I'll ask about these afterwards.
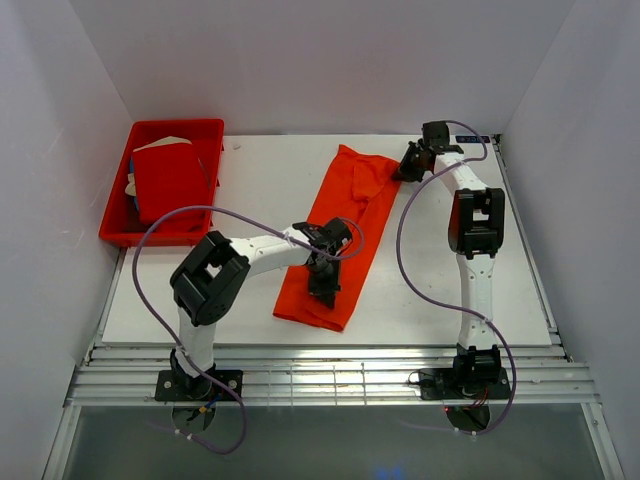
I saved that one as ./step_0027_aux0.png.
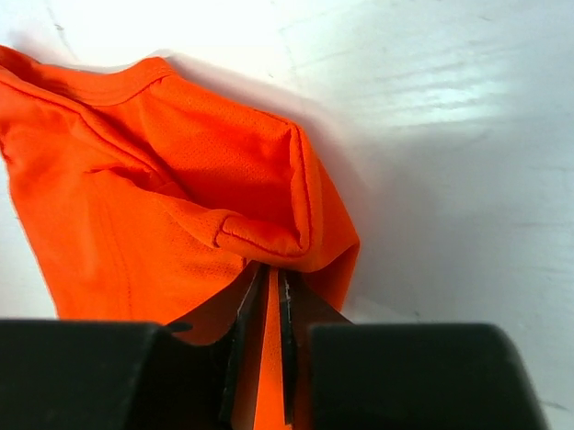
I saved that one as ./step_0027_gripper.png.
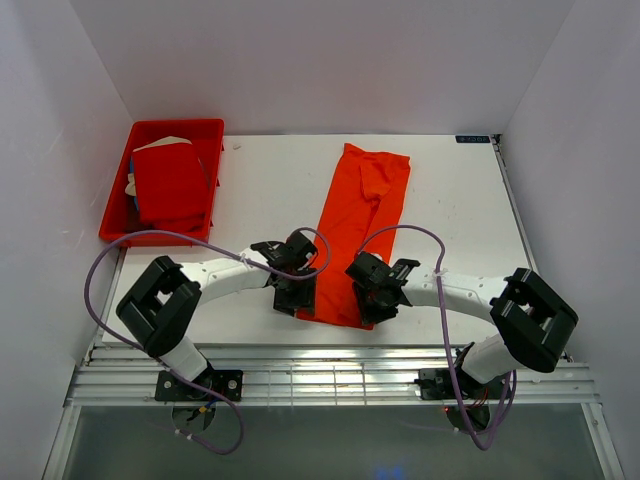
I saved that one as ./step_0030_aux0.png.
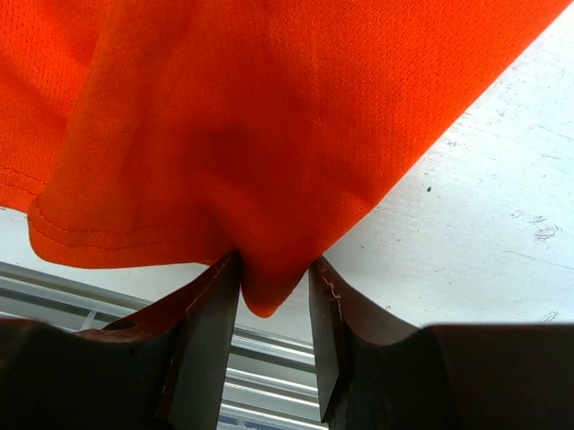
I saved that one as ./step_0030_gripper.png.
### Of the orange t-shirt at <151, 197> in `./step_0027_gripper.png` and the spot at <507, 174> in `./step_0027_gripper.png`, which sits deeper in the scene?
the orange t-shirt at <151, 197> in `./step_0027_gripper.png`

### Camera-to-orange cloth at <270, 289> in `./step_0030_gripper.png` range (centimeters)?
approximately 14.9 centimetres

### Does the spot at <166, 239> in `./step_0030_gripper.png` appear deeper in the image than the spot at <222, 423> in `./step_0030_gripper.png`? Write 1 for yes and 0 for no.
0

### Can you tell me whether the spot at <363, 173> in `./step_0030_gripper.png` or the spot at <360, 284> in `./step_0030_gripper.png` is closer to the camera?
the spot at <363, 173> in `./step_0030_gripper.png`

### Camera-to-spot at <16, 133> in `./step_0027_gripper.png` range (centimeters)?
approximately 20.8 centimetres

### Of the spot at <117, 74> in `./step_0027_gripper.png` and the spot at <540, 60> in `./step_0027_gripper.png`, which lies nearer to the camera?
the spot at <540, 60> in `./step_0027_gripper.png`

